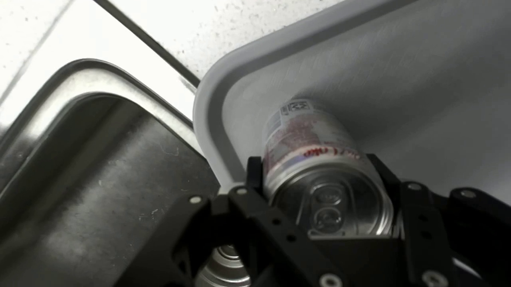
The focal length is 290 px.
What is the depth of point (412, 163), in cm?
24.5
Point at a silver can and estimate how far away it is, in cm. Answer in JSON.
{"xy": [323, 184], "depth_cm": 13.0}
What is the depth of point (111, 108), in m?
0.34
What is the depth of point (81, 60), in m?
0.23
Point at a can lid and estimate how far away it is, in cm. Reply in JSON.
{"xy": [336, 203], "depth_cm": 13.4}
